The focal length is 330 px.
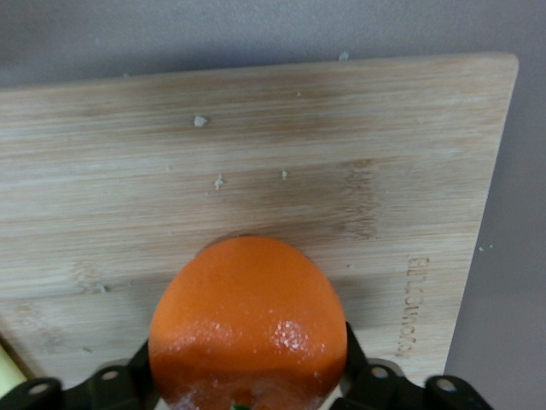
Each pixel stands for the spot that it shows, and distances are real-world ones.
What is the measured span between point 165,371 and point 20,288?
9.2 centimetres

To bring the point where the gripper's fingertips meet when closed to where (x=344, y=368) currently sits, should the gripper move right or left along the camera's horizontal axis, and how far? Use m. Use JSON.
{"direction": "right", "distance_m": 0.036}

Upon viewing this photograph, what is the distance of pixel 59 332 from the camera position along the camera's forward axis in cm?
16.4

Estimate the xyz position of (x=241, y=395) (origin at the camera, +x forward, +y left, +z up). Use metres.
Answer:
(0.104, 0.011, -0.059)

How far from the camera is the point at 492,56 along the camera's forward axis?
114 millimetres

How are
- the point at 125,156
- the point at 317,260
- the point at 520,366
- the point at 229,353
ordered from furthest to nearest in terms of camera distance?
the point at 520,366 > the point at 317,260 > the point at 125,156 > the point at 229,353

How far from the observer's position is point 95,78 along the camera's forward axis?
124mm

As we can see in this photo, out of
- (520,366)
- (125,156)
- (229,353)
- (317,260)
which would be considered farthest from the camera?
(520,366)

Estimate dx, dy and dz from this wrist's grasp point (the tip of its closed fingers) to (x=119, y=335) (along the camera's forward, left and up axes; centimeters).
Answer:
(0.2, 6.9, -0.2)

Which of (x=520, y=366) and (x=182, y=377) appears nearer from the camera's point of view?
(x=182, y=377)

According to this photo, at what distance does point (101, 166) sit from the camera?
12.6 cm

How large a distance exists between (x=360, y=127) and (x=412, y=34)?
0.130ft

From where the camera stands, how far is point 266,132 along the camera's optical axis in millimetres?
122

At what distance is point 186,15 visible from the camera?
0.12m

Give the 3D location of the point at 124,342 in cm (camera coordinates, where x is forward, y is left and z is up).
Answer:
(16.9, 7.8, -6.9)

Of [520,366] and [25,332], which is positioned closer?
[25,332]

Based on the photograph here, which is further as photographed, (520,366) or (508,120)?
(520,366)

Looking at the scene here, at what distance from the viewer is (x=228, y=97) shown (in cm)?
11.6

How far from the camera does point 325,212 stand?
0.452 feet

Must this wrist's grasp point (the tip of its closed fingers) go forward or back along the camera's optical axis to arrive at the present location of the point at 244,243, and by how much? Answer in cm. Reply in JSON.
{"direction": "back", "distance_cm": 3.7}

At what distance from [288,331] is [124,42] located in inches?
4.58

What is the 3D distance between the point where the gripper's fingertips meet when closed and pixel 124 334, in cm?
6.6

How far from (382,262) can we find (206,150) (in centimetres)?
9.2

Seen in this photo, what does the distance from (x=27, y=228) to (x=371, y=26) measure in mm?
158

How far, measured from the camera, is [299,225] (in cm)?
14.0

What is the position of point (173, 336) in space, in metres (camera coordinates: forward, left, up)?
(0.108, 0.034, -0.042)
